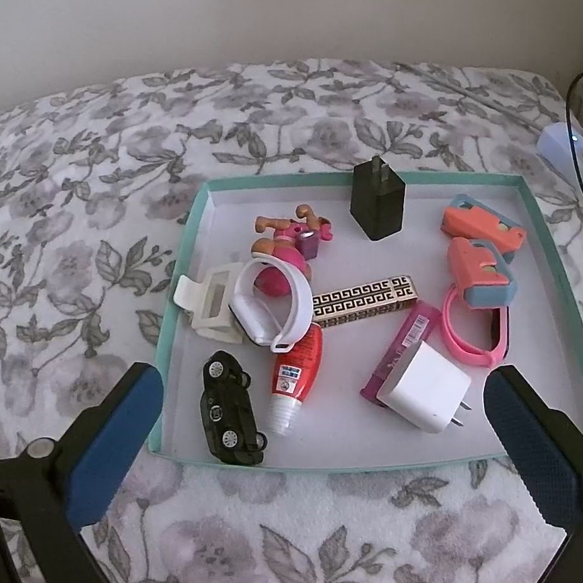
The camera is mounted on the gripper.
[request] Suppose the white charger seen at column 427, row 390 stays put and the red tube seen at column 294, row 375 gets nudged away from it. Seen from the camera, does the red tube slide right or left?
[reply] left
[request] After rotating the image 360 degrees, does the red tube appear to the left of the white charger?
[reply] yes
